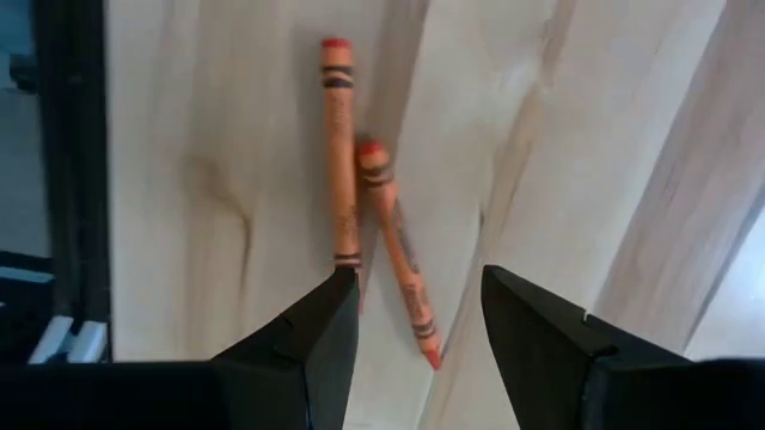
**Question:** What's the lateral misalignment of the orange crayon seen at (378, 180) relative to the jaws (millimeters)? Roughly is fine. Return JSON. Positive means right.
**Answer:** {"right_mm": -14}

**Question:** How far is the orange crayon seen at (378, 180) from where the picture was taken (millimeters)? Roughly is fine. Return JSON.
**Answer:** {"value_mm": 127}

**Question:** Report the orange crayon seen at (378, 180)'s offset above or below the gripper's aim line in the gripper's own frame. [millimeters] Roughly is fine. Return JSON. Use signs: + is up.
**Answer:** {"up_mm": 22}

